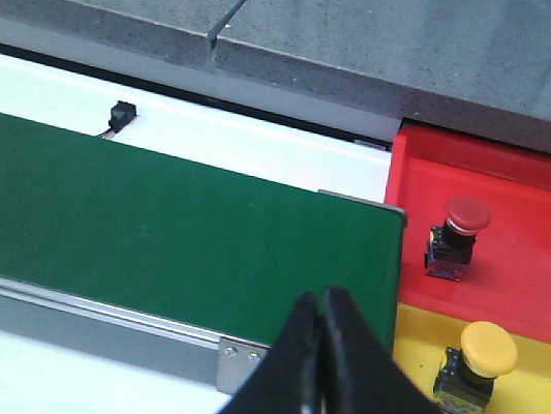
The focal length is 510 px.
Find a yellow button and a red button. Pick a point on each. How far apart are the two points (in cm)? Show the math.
Yellow button: at (488, 345), depth ≈ 34.0 cm
Red button: at (469, 213), depth ≈ 43.2 cm
Offset in the image plane ≈ 8.4 cm
Depth offset = 43.2 - 34.0 = 9.2 cm
Distance = √(offset in the image plane² + depth offset²) = √(8.4² + 9.2²) = 12.5 cm
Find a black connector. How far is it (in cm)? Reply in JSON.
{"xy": [122, 112], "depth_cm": 55.8}
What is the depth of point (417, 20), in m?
0.67
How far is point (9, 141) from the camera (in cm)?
41.2
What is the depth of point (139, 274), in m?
0.34
